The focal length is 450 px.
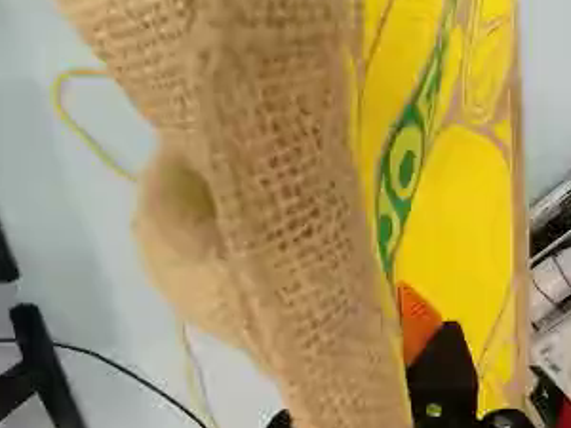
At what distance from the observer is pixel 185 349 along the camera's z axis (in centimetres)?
151.3

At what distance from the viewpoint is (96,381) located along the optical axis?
5.431 ft

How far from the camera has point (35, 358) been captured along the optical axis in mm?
1625

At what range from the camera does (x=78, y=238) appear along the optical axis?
1493 millimetres

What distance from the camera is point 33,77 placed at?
4.496ft

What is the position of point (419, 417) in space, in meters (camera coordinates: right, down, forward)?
(0.037, 0.057, 0.120)

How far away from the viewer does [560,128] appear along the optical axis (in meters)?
0.99

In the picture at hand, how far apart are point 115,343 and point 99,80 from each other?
799mm

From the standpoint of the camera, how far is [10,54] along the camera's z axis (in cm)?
136.8

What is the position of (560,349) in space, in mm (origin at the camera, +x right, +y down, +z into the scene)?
(411, 206, 610)

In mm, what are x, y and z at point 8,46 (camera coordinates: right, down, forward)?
(-683, -425, 1363)

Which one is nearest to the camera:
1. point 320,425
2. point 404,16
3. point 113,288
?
point 320,425

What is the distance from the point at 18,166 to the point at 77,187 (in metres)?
0.17

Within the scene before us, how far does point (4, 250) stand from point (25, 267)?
0.07 meters

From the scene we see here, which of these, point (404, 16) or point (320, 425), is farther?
point (404, 16)

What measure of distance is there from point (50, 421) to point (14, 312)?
0.44 m

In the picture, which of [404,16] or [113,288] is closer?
[404,16]

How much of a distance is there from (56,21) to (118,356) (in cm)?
97.5

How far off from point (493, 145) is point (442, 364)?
0.12 metres

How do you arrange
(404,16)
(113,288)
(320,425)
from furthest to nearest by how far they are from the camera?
1. (113,288)
2. (404,16)
3. (320,425)

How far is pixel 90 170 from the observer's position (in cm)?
140.9

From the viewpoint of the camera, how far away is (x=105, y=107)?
4.378 ft
